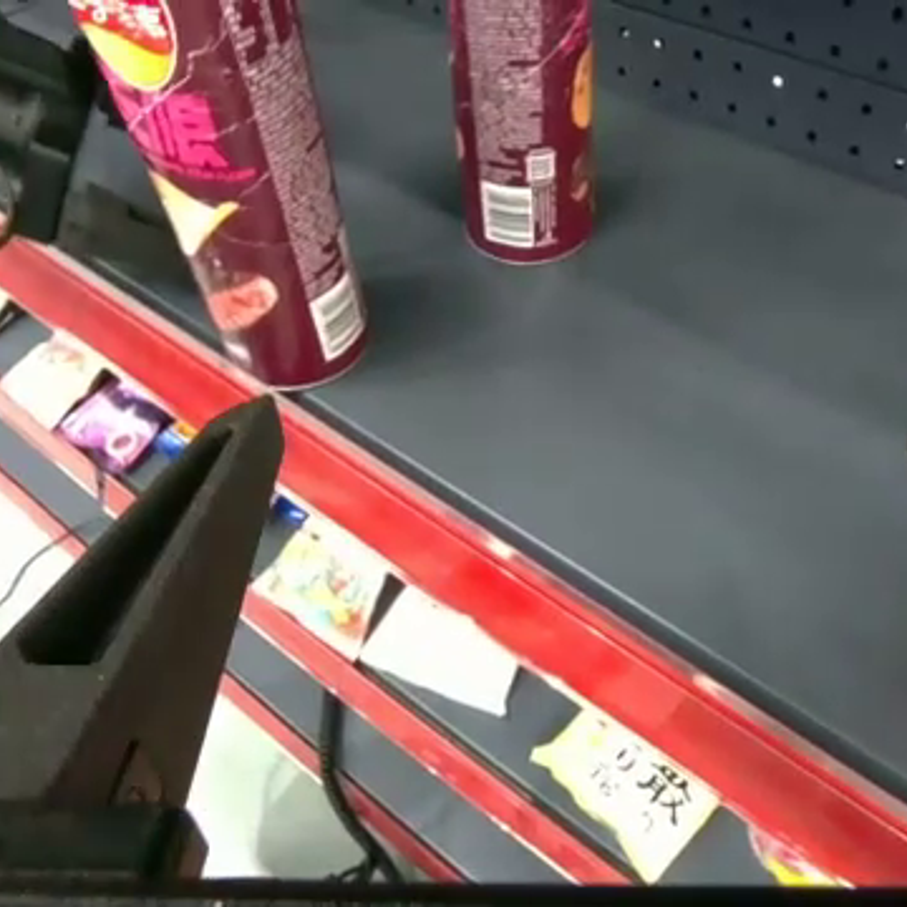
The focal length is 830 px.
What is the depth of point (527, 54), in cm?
31.3
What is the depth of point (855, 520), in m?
0.314
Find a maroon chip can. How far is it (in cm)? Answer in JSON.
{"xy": [205, 59], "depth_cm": 23.8}
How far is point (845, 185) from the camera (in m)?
0.449
